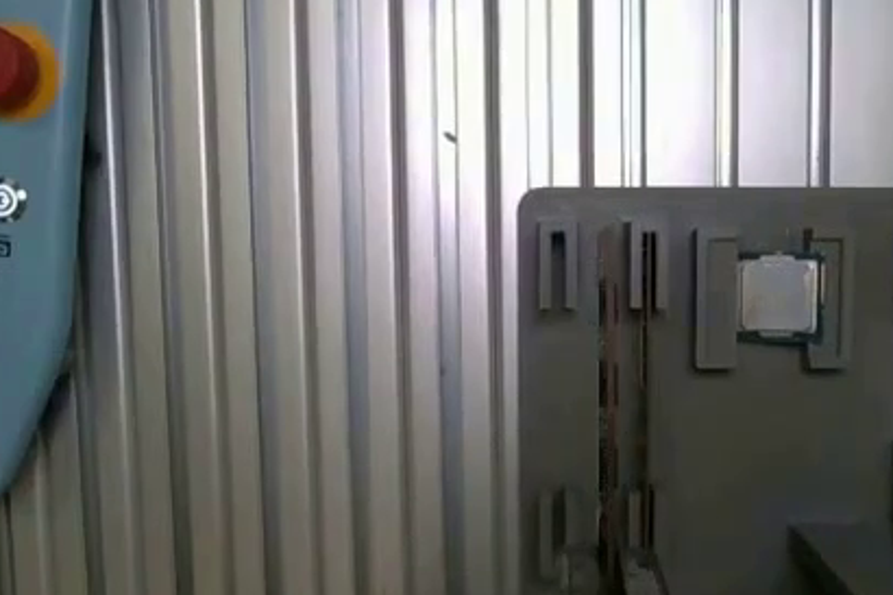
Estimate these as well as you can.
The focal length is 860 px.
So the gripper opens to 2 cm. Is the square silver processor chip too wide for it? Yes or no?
yes
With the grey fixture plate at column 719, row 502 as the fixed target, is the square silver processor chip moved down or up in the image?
down
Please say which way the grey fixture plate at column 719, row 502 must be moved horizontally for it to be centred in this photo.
left
